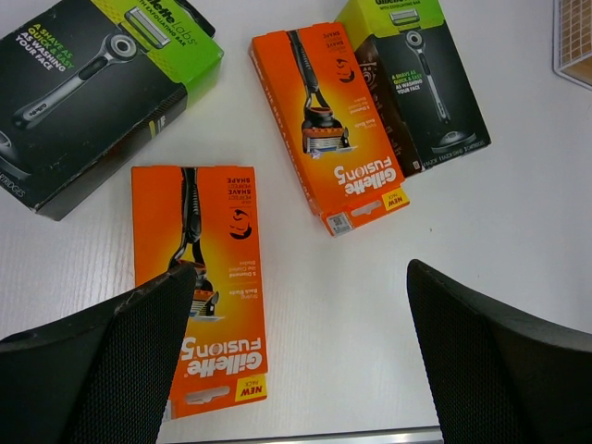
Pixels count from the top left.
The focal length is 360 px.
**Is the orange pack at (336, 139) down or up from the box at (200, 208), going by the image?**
up

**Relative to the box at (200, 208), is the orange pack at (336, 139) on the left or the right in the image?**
right

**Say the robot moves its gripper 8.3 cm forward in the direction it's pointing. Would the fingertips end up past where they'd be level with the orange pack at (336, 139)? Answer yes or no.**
No

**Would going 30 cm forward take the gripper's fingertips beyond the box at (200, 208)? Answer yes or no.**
Yes

